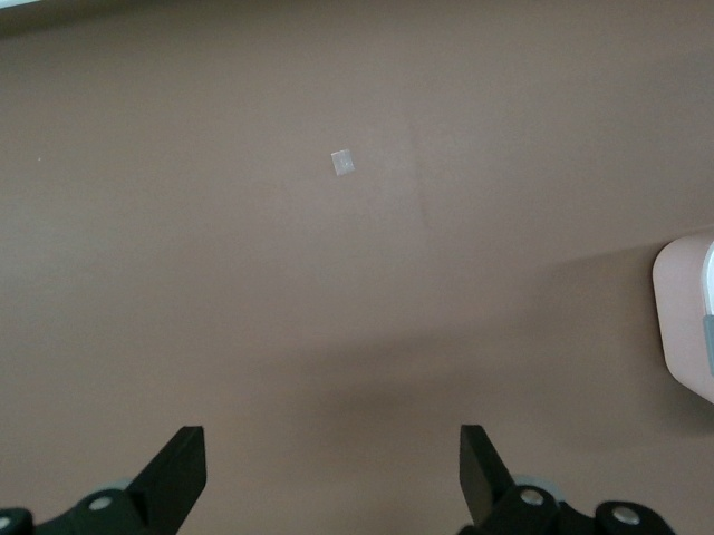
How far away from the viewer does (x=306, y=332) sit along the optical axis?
567 millimetres

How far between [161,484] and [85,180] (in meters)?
0.553

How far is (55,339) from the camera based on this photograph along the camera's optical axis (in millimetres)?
582

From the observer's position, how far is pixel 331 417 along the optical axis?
1.903 feet

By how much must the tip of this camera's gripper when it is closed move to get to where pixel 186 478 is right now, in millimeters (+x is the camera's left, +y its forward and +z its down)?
(45, -28, 3)

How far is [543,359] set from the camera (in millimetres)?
555

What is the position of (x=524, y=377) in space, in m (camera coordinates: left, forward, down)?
(-0.214, 0.560, 0.137)

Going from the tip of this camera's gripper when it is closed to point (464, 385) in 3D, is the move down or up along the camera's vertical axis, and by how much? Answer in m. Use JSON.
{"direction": "down", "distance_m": 0.086}

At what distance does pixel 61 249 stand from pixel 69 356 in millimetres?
146

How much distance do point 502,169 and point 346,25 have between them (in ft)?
0.845

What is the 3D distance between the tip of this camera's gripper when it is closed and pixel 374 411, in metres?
0.431

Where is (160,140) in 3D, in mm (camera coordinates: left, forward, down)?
(251, 538, -165)

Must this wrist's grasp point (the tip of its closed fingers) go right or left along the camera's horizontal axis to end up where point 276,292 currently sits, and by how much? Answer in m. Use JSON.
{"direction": "left", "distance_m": 0.099}

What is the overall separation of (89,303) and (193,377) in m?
0.169

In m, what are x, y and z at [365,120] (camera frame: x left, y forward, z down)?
(-0.006, 0.529, -0.186)

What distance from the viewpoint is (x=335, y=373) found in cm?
57.3

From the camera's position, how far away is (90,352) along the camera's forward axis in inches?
22.88

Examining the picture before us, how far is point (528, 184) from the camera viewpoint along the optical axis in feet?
1.748

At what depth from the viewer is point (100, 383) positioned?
586 mm

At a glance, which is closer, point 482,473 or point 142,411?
point 482,473

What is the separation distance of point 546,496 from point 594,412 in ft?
1.757

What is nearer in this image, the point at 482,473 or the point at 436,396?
the point at 482,473

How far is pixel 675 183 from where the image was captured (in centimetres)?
52.1

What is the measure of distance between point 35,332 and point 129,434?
18.9cm
